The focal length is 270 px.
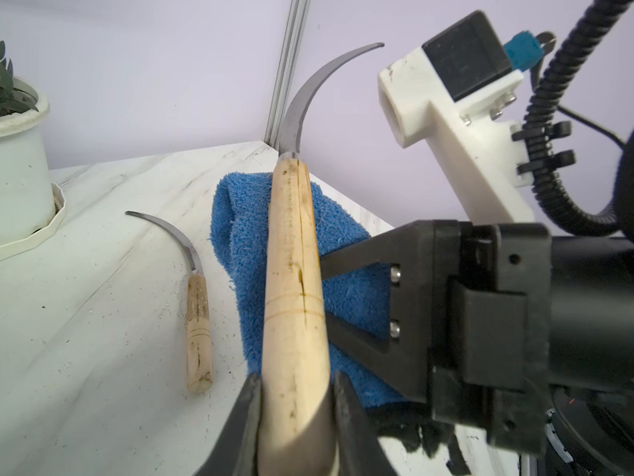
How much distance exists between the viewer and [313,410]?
73 millimetres

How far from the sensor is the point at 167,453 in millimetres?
212

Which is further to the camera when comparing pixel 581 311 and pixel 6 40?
pixel 6 40

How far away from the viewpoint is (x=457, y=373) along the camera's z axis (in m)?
0.095

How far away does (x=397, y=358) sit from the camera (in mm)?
110

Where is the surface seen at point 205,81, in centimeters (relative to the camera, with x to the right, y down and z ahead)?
(-24.0, -31.2, 56.0)

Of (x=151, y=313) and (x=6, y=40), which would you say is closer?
(x=151, y=313)

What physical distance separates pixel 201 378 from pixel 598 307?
0.858 feet

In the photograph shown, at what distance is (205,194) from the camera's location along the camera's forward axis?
1.589ft

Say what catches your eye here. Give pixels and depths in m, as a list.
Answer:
- rag (249, 263): 0.137 m
- small sickle (293, 290): 0.098 m

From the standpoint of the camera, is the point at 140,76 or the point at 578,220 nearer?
the point at 578,220

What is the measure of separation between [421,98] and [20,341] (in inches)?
14.23

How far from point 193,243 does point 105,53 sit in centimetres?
31.7

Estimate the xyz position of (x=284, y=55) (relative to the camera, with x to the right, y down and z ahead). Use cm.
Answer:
(-8.7, -44.3, 69.0)

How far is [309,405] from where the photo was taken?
74mm

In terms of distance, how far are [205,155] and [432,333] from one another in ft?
1.977

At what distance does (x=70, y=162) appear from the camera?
0.436 metres

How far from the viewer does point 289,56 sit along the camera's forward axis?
691mm
